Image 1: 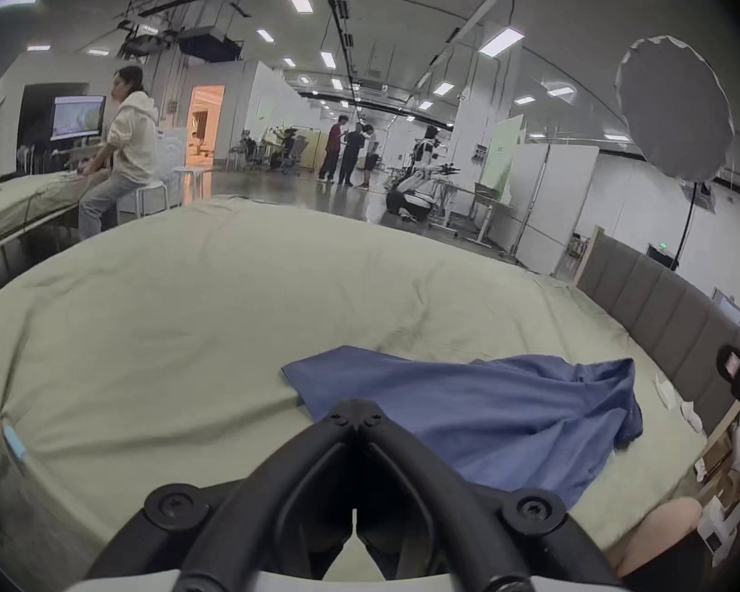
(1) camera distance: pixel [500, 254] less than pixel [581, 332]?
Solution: no
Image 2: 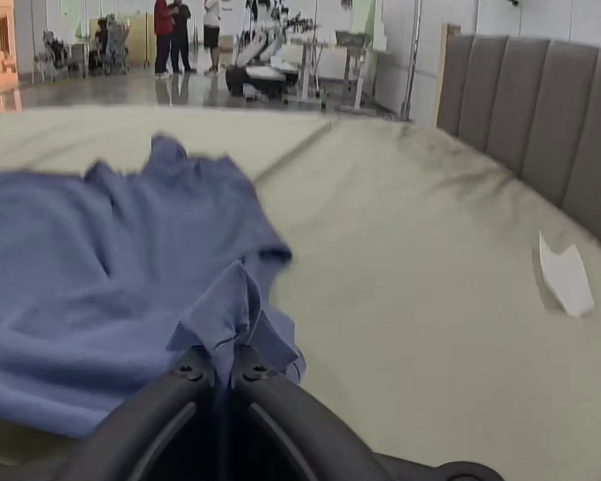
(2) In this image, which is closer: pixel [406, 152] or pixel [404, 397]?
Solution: pixel [404, 397]
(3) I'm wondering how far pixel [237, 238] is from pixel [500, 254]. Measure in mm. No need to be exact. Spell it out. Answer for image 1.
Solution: three thousand six hundred forty-six millimetres
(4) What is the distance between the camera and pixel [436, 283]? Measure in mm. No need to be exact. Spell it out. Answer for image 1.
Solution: six hundred sixty-one millimetres
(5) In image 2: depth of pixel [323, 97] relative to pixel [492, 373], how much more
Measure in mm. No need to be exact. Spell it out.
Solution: three thousand nine hundred sixty-three millimetres
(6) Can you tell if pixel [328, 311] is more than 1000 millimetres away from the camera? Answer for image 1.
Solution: no
